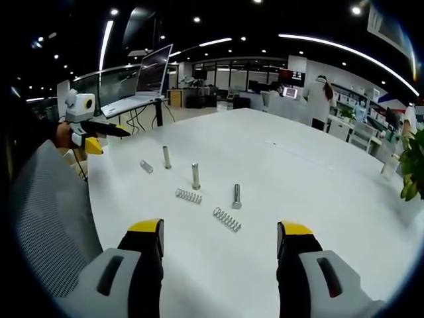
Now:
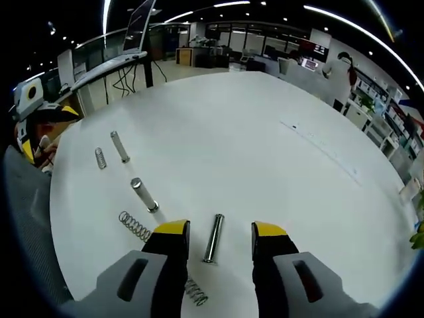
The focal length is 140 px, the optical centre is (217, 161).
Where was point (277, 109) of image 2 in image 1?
[261, 135]
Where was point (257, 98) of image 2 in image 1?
[246, 129]
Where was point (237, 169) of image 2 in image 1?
[241, 168]
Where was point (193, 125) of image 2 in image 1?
[207, 148]
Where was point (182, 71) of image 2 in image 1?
[175, 112]
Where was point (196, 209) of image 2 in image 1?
[222, 185]
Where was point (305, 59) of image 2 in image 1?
[285, 88]
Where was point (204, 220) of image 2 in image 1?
[228, 190]
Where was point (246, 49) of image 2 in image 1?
[231, 86]
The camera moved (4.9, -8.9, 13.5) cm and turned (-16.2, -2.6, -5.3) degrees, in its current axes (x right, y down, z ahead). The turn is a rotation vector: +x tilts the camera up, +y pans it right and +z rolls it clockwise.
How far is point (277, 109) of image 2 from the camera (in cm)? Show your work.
Match in image 1: (261, 135)
Lens distortion: too large to triangulate
Depth by eye: about 38.6 cm
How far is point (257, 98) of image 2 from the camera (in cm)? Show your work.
Match in image 1: (246, 129)
Lens distortion: too large to triangulate
Depth by eye: about 42.5 cm
